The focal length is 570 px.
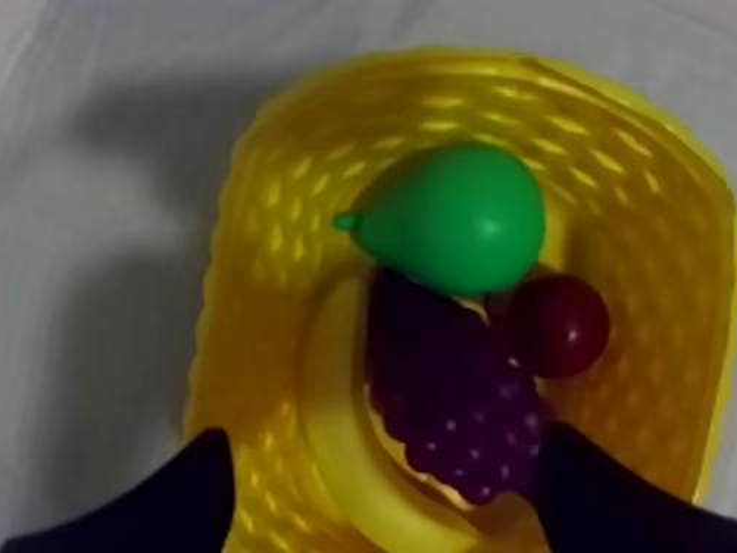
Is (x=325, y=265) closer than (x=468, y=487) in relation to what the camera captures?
No

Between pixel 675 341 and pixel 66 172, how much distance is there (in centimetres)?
34.3

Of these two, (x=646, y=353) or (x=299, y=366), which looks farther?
(x=299, y=366)

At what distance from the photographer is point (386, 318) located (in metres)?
0.25

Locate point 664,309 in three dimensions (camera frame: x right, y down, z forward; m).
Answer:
(0.123, 0.014, 0.215)

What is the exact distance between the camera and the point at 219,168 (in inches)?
12.13

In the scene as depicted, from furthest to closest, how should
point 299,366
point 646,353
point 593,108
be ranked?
point 299,366 → point 646,353 → point 593,108

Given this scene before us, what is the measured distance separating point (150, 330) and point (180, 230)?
0.194 feet

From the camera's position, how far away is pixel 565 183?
9.83 inches

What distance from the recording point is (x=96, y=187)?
0.31 meters

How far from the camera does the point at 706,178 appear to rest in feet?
0.61

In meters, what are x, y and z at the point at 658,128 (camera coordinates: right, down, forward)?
(0.110, -0.057, 0.192)

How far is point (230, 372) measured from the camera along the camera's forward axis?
8.11 inches

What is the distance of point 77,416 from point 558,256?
290mm

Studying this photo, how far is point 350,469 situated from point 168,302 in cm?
14.2

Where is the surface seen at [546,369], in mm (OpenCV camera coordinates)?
(81, 42, 249)

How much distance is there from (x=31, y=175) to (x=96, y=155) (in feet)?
0.17

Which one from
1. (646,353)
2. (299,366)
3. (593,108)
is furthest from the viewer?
(299,366)

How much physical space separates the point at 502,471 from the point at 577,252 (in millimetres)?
111

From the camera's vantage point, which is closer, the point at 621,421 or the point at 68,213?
the point at 621,421

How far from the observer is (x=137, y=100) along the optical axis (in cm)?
31.4

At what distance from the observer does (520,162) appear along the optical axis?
0.24 metres

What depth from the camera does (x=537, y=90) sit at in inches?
7.93
